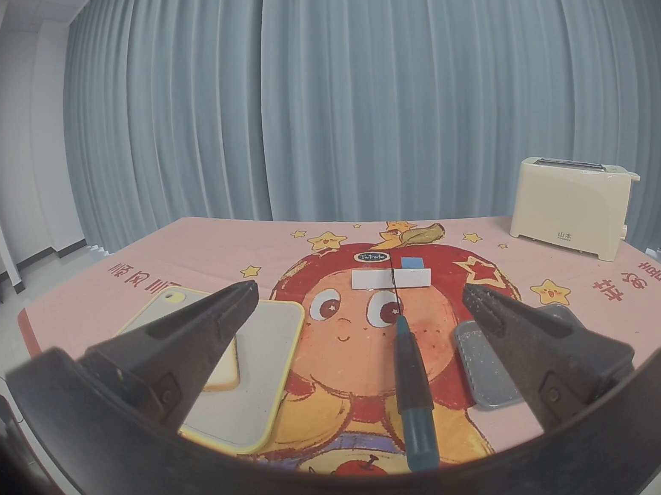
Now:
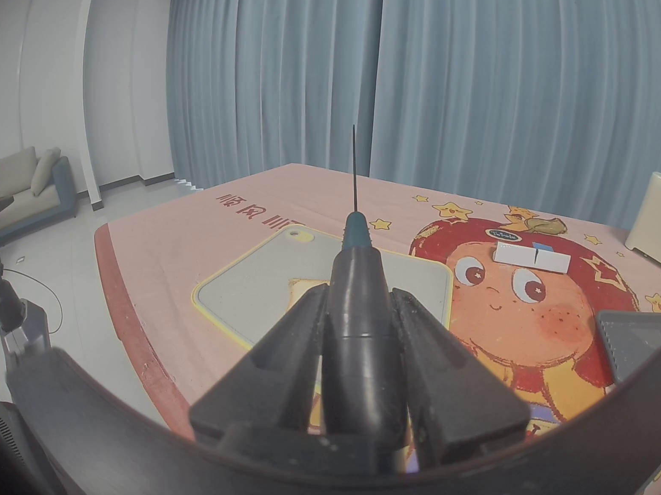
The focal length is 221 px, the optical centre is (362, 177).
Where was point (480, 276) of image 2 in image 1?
[334, 308]
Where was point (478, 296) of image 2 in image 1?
[328, 330]
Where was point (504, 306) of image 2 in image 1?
[352, 336]
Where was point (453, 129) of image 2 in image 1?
[343, 152]
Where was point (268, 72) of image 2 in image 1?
[160, 119]
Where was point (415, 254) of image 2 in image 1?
[274, 297]
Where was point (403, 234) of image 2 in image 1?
[270, 277]
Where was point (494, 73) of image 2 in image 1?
[372, 93]
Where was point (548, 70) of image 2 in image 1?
[423, 81]
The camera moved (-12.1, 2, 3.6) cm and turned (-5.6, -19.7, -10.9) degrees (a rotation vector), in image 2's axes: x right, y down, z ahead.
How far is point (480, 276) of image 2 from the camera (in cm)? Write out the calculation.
Same point in image 1: (334, 308)
Lens distortion: too large to triangulate
Depth ≈ 24.6 cm
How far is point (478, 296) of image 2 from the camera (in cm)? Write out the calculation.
Same point in image 1: (328, 330)
Lens distortion: too large to triangulate
Depth ≈ 21.4 cm
